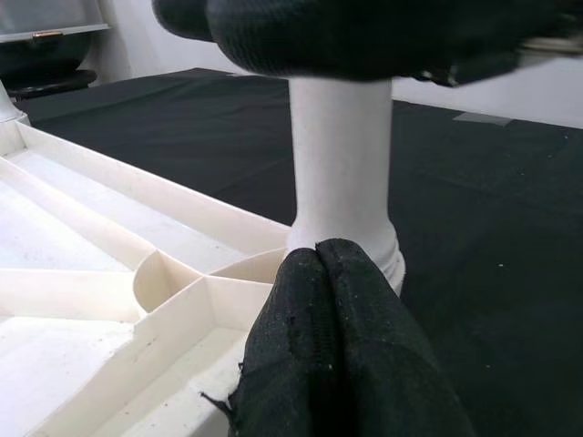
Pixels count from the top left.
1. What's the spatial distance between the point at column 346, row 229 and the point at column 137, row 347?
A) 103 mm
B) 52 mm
A) 103 mm
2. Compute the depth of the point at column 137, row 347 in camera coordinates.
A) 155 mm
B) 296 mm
A) 155 mm
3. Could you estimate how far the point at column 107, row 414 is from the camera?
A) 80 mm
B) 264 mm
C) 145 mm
C) 145 mm
